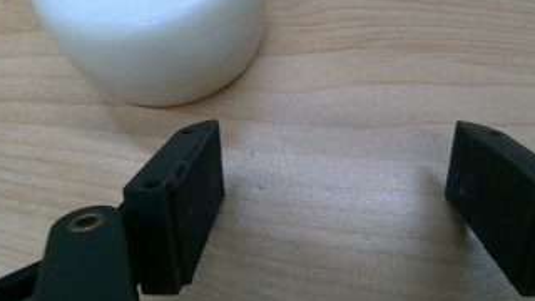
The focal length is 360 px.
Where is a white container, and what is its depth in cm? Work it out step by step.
Pixel: (147, 12)
Opposite edges: (40, 20), (264, 20)
Apparent size = 264 - 40 = 224 px
Real size ≈ 6.1 cm
Depth = focal length × real size / apparent size = 360 × 6.1 / 224 = 9.8 cm
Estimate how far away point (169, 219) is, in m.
0.064
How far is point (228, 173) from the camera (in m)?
0.109
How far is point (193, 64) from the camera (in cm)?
10.1
